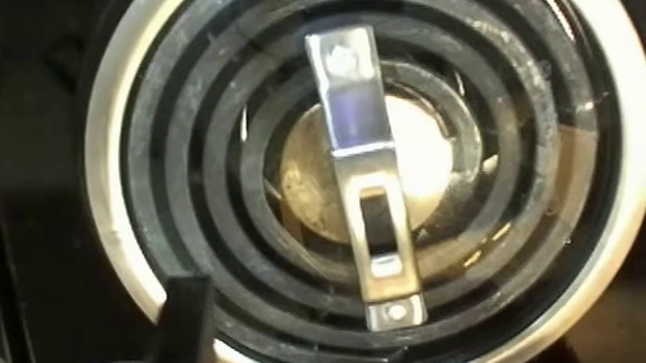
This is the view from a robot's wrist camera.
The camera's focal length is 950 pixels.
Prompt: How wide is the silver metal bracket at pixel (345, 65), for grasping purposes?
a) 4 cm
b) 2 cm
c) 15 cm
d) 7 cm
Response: b

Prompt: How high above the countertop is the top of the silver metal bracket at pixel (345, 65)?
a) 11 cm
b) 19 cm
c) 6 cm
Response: a

